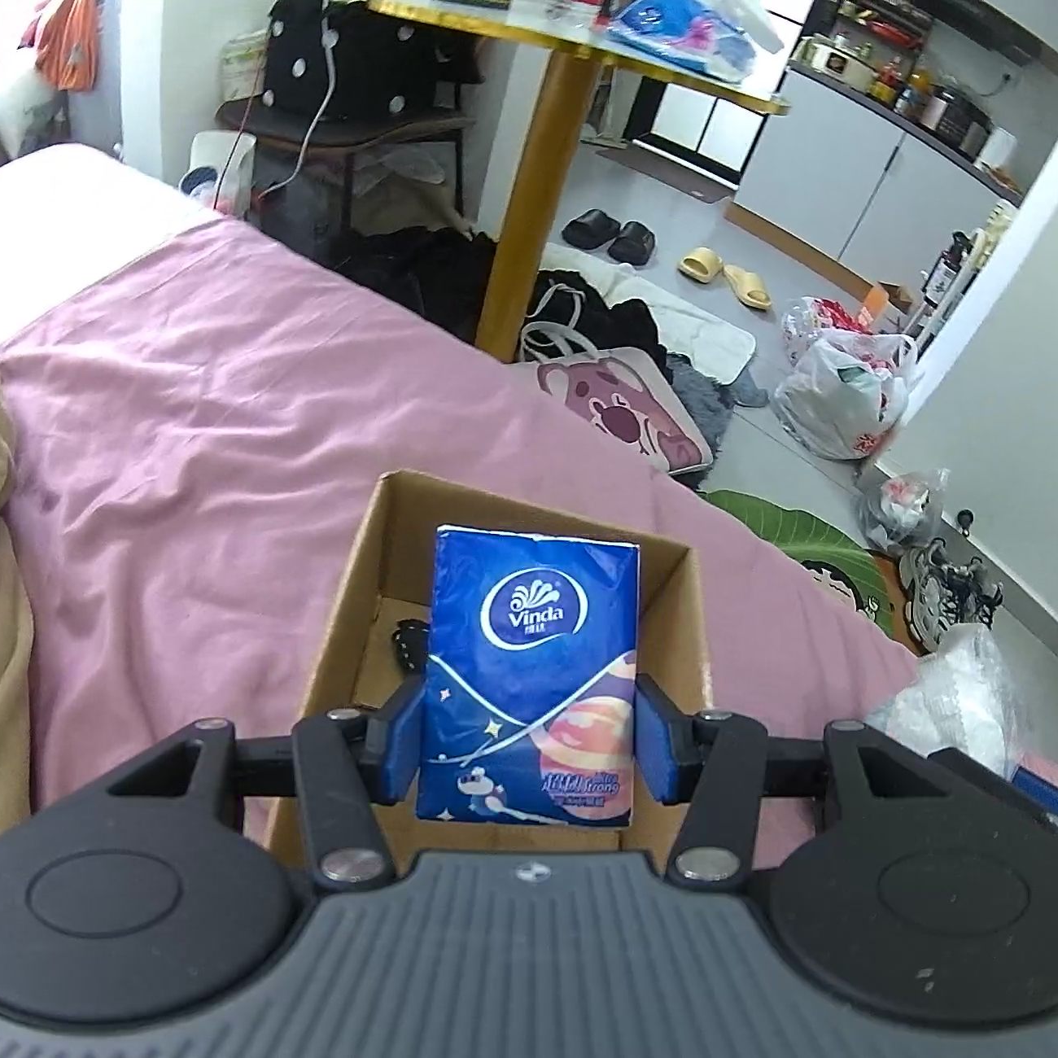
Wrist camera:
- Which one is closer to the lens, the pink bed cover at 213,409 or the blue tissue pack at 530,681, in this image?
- The blue tissue pack
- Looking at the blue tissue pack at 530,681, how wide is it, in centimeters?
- 4.6cm
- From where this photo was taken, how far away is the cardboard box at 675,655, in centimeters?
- 26.4cm
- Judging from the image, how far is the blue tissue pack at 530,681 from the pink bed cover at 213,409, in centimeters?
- 34.3cm
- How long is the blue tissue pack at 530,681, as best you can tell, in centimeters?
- 6.5cm
